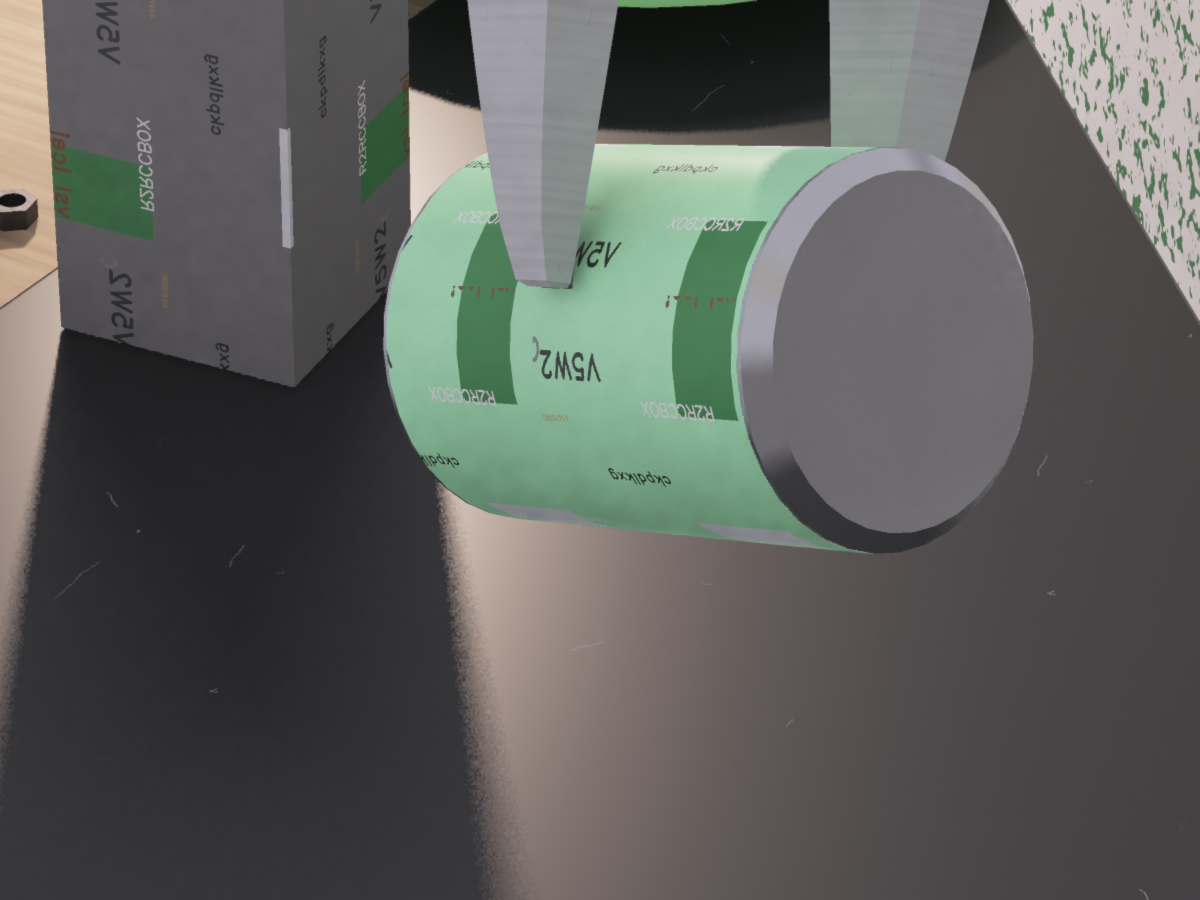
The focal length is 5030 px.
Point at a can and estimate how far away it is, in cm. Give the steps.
Position in the image: (722, 348)
Edges: (384, 344), (1032, 352)
Size in pixels = √((1032 − 384)² + (352 − 344)²) = 648 px
Physical size ≈ 12.6 cm
Distance from the camera = focal length × physical size / size in pixels = 5030 × 12.6 / 648 = 97.8 cm
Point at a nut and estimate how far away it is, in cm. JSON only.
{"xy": [17, 209], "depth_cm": 147.6}
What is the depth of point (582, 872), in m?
1.224
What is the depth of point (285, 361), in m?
1.404
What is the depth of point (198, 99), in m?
1.370
